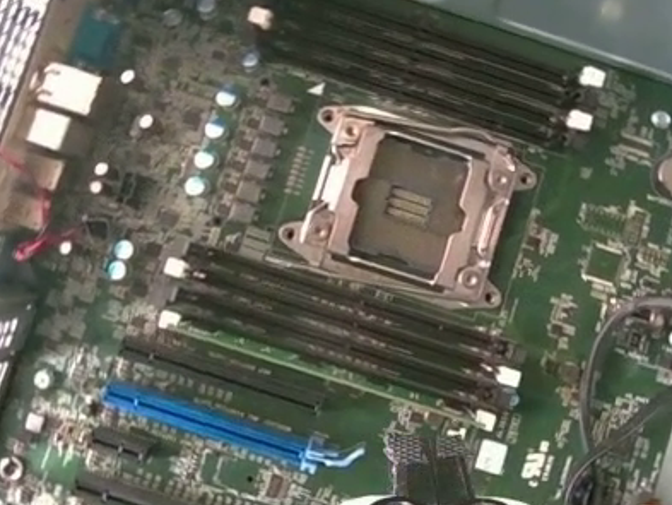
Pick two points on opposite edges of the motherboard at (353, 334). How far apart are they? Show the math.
Physical size ≈ 24.8 cm
Endpoints: (36, 259), (575, 388)
Apparent size = √((575 − 36)² + (388 − 259)²) = 554 px
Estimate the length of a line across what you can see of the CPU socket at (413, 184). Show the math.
Physical size ≈ 7.5 cm
Endpoints: (388, 284), (429, 123)
Apparent size = √((429 − 388)² + (284 − 123)²) = 166 px
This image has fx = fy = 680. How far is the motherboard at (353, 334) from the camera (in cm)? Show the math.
Depth = focal length × physical size / apparent size = 680 × 24.8 / 554 = 30.4 cm
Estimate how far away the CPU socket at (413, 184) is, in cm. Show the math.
Depth = focal length × physical size / apparent size = 680 × 7.5 / 166 = 30.7 cm
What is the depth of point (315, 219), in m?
0.299
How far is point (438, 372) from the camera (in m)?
0.298
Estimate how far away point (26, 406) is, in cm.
29.5
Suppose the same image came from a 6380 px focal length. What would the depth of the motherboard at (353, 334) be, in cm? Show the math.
Depth = focal length × physical size / apparent size = 6380 × 24.8 / 554 = 285.6 cm
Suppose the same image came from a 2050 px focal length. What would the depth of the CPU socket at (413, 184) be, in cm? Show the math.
Depth = focal length × physical size / apparent size = 2050 × 7.5 / 166 = 92.6 cm
